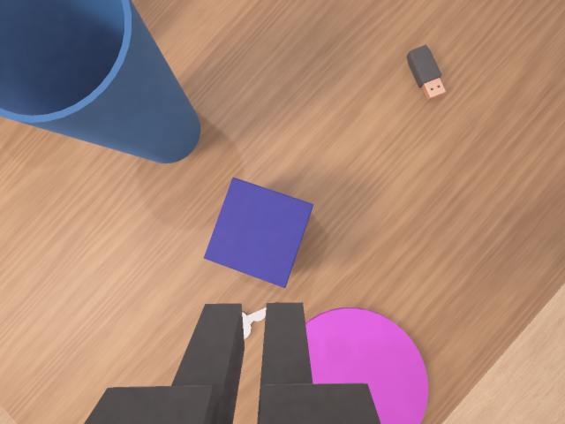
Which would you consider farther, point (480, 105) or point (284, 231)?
point (480, 105)

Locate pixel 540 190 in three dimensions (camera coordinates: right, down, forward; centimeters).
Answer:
(18.7, -1.6, 19.7)

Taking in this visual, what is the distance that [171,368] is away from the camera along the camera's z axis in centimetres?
20.3

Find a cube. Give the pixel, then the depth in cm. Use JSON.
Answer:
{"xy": [259, 231], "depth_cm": 15.6}

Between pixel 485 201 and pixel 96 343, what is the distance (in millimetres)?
312

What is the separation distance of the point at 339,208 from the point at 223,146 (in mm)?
103

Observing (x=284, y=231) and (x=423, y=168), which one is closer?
(x=284, y=231)

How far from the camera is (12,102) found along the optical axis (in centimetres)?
12.4

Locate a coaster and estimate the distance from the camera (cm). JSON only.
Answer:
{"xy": [370, 360], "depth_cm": 19.1}

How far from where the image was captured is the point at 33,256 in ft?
0.71

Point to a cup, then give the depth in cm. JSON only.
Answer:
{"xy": [77, 61], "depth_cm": 16.0}

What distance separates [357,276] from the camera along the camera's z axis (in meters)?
0.20

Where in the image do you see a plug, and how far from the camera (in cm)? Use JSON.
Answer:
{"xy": [425, 71], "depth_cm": 20.0}

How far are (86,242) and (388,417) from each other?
259 millimetres

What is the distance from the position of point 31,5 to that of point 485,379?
1460mm

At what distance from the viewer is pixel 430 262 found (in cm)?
19.7

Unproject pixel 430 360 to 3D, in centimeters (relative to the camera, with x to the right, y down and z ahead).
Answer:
(10.5, 10.5, 19.2)

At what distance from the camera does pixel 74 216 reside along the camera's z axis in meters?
0.22

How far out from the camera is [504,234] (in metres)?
0.20

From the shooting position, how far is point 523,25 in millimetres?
207
